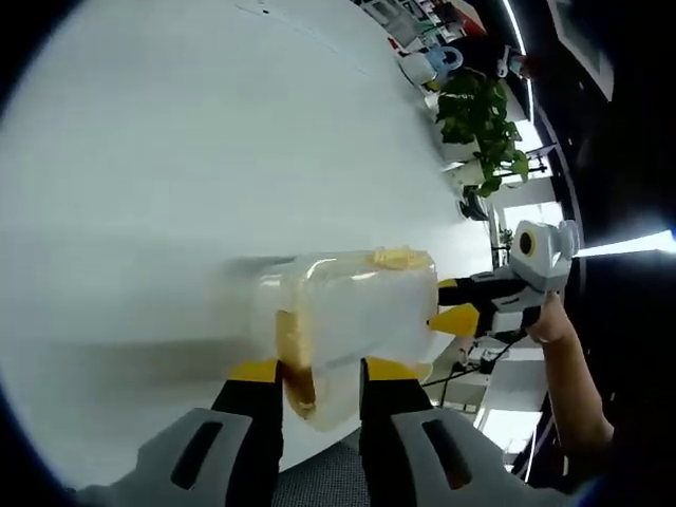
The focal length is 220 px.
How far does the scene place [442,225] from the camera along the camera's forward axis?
0.477 metres

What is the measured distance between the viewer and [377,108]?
0.332 m

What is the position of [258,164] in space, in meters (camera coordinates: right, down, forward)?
(-0.063, -0.078, 0.173)

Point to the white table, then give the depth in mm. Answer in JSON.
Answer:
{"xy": [190, 158], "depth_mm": 132}

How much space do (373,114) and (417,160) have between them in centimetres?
15.8

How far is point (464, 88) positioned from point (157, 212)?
0.685 m

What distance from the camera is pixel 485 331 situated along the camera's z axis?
17.6 centimetres

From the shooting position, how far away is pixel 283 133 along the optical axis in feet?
0.633

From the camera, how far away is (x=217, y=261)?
0.478 feet

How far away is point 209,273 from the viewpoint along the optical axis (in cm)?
14.1

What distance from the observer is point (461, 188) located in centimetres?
70.6

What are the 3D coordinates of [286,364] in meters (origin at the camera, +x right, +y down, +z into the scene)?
(-0.023, 0.055, 0.103)

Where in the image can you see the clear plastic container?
(364, 306)

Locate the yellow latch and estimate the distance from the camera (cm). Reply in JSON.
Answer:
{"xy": [294, 364], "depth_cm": 10.1}

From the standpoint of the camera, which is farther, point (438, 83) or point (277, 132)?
point (438, 83)

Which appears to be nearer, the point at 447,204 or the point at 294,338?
the point at 294,338

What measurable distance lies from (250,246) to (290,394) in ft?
0.365

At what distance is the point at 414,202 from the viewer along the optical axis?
1.237ft

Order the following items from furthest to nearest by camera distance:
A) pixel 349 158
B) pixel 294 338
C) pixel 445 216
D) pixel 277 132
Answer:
pixel 445 216 → pixel 349 158 → pixel 277 132 → pixel 294 338

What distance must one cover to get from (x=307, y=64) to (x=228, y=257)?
0.276m
